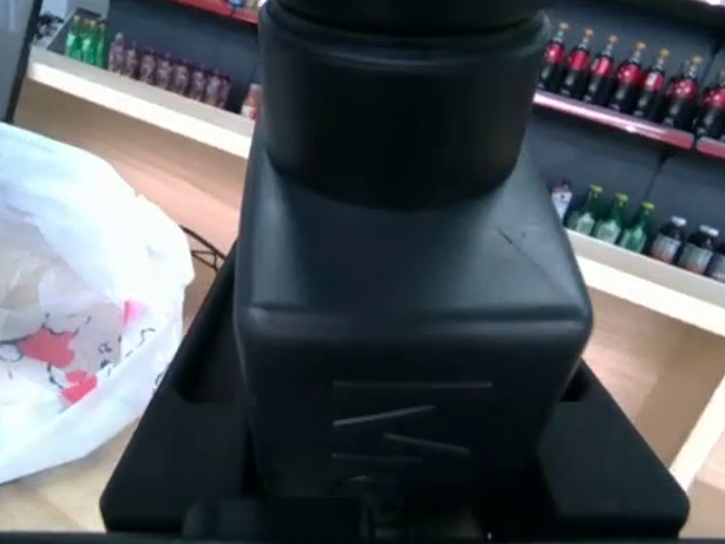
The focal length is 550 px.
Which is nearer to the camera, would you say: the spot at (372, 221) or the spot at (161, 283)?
The closer one is the spot at (372, 221).
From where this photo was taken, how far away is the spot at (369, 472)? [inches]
2.8 inches or so.
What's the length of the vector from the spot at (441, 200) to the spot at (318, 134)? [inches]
About 0.6 inches, straight-line.
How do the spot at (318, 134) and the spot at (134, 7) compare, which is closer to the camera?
That would be the spot at (318, 134).
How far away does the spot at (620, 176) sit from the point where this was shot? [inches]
Estimated at 73.8 inches.
